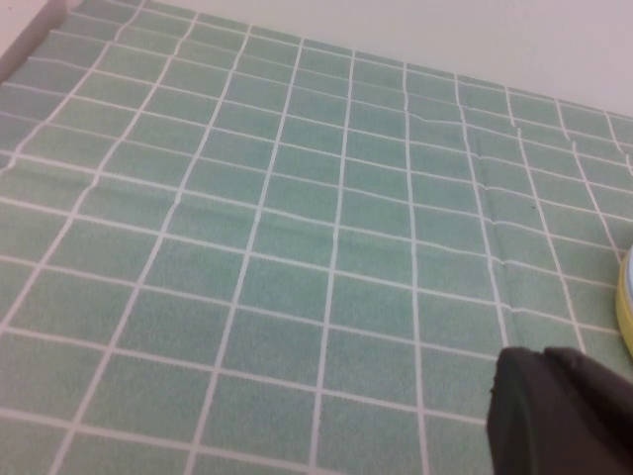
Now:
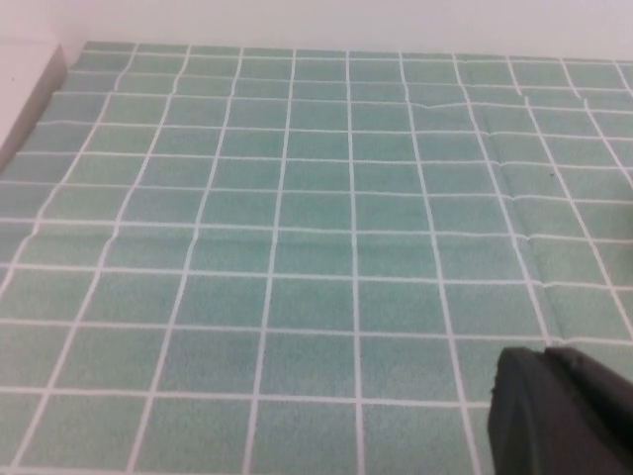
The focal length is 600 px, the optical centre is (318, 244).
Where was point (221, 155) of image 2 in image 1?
[214, 126]
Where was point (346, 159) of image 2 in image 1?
[339, 154]
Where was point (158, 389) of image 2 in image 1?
[118, 345]
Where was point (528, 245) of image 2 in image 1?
[502, 270]
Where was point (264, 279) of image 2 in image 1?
[241, 255]
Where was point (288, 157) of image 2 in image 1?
[281, 141]
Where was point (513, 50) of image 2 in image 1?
[513, 83]
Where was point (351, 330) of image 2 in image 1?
[321, 320]
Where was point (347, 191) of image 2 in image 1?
[336, 185]
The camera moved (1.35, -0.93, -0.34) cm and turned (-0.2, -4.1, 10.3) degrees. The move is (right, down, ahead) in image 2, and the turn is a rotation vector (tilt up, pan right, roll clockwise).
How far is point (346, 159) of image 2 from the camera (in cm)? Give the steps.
In image 1: (339, 154)
Lens distortion: small
Corrected for the turn = (339, 154) rotated by (0.2, 4.1, -10.3) degrees = (365, 145)
Parallax in x = 365 − 346 = 19 px
Pixels from centre = 365 − 318 = 47 px
Depth = (focal length × move right − pixels from centre × move ahead) ÷ parallax = (600 × 1.35 − 47 × (-0.34)) ÷ 19 = (810 − (-15.98)) ÷ 19 = 825.98 ÷ 19 = 43.5 cm
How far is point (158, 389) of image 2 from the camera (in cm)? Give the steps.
In image 1: (118, 345)
Lens distortion: small
Corrected for the turn = (118, 345) rotated by (0.2, 4.1, -10.3) degrees = (185, 371)
Parallax in x = 185 − 158 = 27 px
Pixels from centre = 185 − 318 = -133 px
Depth = (focal length × move right − pixels from centre × move ahead) ÷ parallax = (600 × 1.35 − (-133) × (-0.34)) ÷ 27 = (810 − 45.22) ÷ 27 = 764.78 ÷ 27 = 28.3 cm
